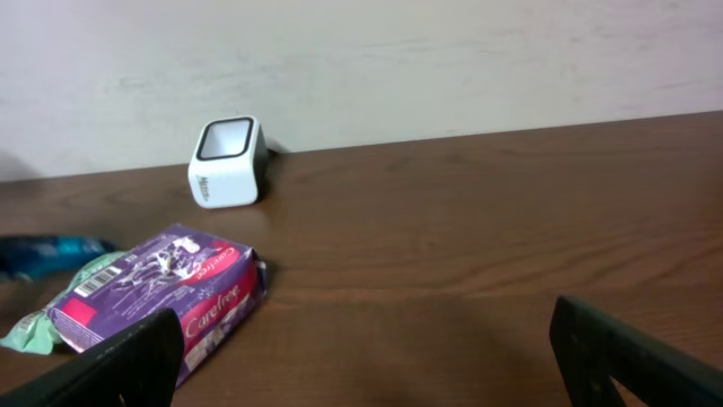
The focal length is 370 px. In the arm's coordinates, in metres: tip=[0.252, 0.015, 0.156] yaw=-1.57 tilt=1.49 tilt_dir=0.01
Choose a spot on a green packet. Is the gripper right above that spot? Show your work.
Green packet: at (34, 335)
Where the gripper would land: below the image
Offset right in the image: about -0.292 m
Offset up in the image: about 0.144 m
Image right, in the arm's axes = (cos(yaw), sin(yaw)) = (cos(-1.57), sin(-1.57)) = (0.001, -1.000)
Image up, in the arm's axes = (-sin(yaw), cos(yaw)) = (1.000, 0.001)
Move = offset right * image right + offset up * image up = -0.292 * (0.001, -1.000) + 0.144 * (1.000, 0.001) = (0.144, 0.292) m
New position = tip + move = (0.252, 0.015) + (0.144, 0.292) = (0.396, 0.307) m
Distance to move = sqrt(0.144^2 + 0.292^2) = 0.326 m
Lined up (within 0.02 m)? 0.326 >= 0.02, so no
